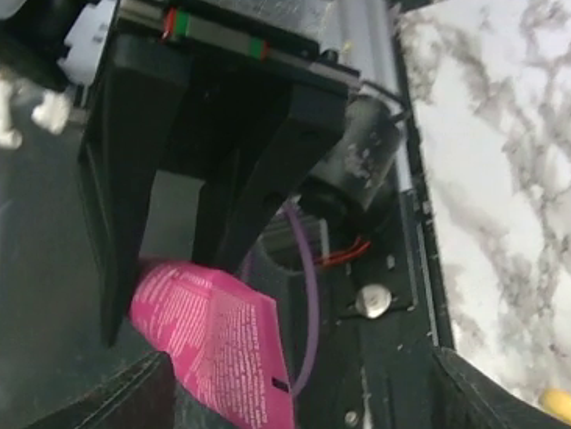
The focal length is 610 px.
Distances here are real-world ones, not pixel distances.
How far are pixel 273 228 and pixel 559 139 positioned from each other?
0.877ft

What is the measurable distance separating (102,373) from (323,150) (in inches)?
18.73

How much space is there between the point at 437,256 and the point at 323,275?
0.10m

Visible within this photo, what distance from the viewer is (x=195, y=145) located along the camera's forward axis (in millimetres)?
246

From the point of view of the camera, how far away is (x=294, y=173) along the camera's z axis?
216mm

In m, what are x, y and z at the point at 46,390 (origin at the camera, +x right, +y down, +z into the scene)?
(-0.244, 0.180, 0.623)

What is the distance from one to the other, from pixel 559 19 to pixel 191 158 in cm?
45.4

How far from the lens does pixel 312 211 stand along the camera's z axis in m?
0.49

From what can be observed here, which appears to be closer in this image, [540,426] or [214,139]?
[540,426]

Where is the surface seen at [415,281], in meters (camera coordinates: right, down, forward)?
(0.112, 0.057, 0.516)

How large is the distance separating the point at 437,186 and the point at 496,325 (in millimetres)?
138

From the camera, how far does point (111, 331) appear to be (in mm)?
235

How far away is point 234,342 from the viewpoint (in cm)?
16.1

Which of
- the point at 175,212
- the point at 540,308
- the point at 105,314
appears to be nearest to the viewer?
the point at 105,314

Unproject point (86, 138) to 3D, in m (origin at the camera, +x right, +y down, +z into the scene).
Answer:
(-0.073, -0.028, 0.235)

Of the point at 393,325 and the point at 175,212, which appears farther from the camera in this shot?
the point at 175,212

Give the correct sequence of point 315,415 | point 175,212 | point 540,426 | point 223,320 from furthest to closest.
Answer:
point 175,212 > point 315,415 > point 223,320 > point 540,426

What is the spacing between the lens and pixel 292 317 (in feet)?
1.79

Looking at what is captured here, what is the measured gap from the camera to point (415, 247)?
530 mm

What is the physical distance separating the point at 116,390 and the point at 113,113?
9.9 centimetres

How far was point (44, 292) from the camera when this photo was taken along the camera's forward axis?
0.67 m

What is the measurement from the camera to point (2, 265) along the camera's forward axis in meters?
0.71

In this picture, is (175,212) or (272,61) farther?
(175,212)
